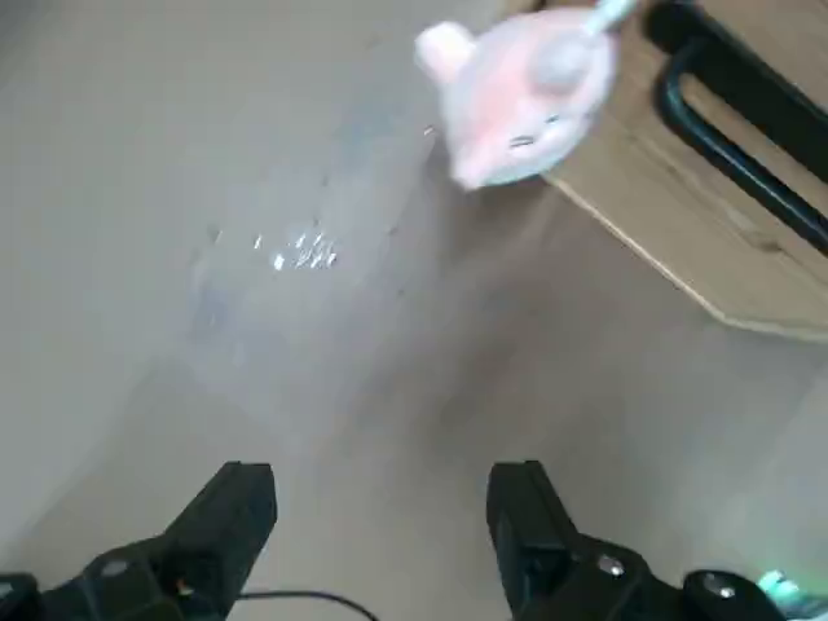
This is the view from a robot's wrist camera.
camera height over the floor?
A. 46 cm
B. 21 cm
A.
